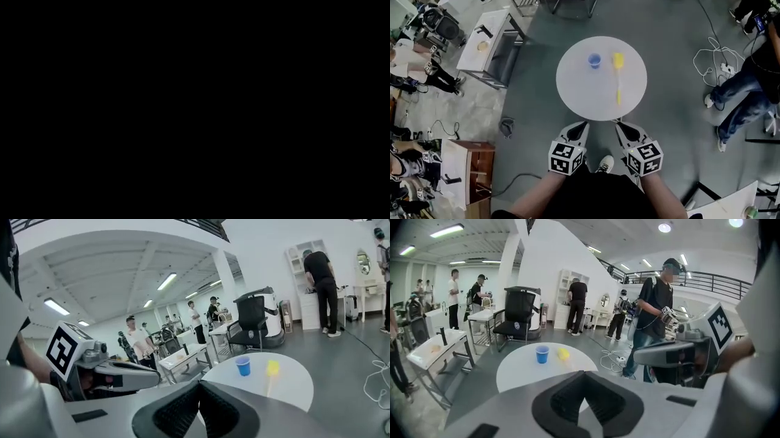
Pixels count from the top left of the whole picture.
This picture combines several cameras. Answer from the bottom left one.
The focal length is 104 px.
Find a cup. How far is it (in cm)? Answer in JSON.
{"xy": [243, 366], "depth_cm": 43.5}
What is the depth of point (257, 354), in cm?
57.6
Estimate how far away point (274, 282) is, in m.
2.25
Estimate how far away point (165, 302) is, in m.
4.81
